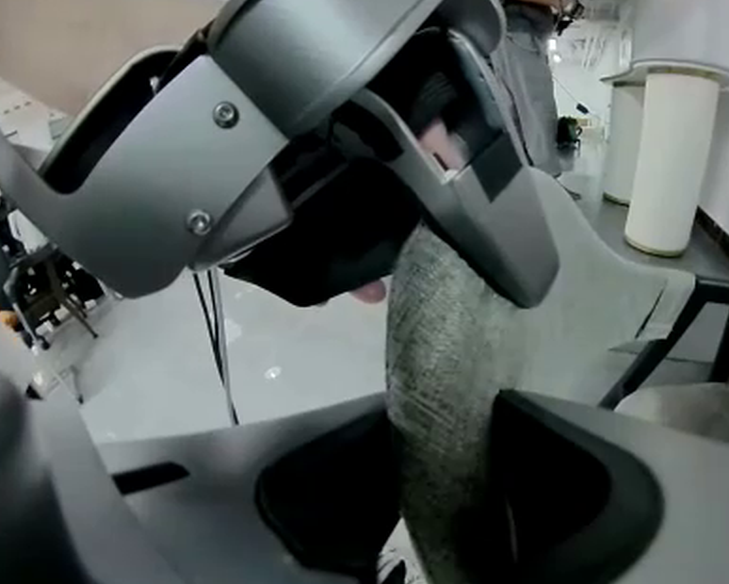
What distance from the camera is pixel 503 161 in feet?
0.27

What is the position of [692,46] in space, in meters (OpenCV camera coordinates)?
(1.851, -1.506, 0.529)

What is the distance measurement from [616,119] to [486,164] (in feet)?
6.11

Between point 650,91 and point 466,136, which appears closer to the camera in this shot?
point 466,136

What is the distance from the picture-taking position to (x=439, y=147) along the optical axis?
84mm

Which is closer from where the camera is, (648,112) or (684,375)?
(684,375)

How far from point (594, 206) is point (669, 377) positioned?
1289 millimetres

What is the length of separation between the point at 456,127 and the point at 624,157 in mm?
1834

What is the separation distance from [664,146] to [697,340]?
0.72 m

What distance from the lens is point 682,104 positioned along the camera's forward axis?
0.41m

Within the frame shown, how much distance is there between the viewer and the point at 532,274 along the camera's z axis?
9.7cm

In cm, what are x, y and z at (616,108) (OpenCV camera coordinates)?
(135.0, -103.9, 94.9)

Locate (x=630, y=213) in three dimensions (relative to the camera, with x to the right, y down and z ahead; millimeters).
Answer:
(1110, -316, 819)

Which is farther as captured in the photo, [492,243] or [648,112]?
[648,112]

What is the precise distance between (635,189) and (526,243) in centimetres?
128.0

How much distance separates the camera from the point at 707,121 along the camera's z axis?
1.229ft

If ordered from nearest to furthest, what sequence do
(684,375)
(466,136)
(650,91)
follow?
(466,136)
(684,375)
(650,91)

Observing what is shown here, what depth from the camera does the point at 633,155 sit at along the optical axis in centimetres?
97.1

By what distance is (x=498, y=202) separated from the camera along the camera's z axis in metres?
0.09

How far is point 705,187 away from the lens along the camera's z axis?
691 millimetres

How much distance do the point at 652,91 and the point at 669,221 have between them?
0.52 metres

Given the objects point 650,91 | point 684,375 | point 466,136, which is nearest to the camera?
point 466,136

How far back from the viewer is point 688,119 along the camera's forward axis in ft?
1.37
